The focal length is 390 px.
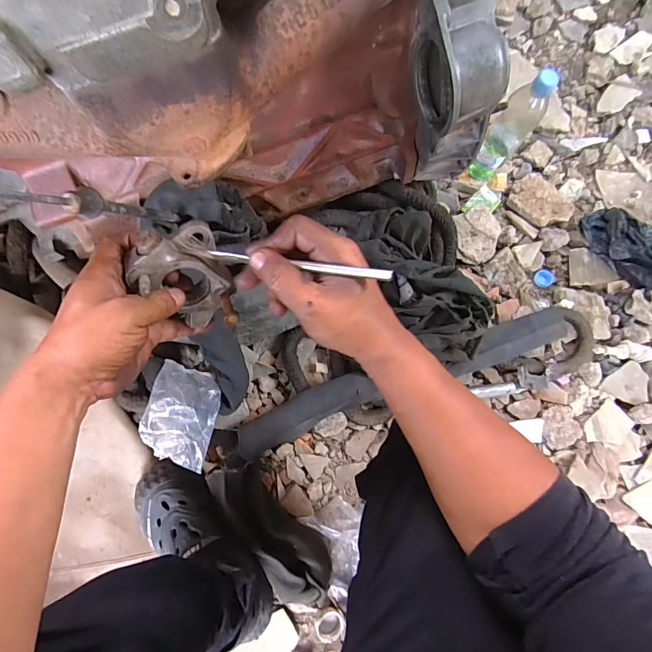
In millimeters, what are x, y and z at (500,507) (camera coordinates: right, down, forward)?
(116, 120, 259)

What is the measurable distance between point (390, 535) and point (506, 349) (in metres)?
0.437

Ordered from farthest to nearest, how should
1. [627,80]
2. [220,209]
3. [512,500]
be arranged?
1. [627,80]
2. [220,209]
3. [512,500]

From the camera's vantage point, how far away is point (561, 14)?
34.25 inches

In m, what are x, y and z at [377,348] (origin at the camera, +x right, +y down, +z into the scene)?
(0.038, 0.016, 0.284)

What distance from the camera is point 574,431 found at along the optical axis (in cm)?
68.3

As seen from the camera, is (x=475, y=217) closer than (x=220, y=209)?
No

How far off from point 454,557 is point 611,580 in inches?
4.12

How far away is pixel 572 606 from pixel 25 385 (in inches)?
13.85

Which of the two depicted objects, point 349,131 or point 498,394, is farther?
point 498,394

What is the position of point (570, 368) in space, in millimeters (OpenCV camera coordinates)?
(436, 76, 698)

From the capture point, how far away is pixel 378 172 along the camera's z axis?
23.23 inches

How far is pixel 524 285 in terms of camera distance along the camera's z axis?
742mm

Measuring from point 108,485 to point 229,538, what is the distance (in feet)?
0.707

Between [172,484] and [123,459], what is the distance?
98 millimetres

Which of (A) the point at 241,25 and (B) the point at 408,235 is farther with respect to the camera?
(B) the point at 408,235

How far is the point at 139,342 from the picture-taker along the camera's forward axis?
273mm

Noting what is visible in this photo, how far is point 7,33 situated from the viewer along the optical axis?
0.586ft

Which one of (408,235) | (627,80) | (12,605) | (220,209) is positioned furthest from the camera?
(627,80)

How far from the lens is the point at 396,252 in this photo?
565 mm

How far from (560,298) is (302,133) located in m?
0.556

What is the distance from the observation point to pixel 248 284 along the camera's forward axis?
1.009ft

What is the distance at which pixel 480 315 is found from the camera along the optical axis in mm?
611
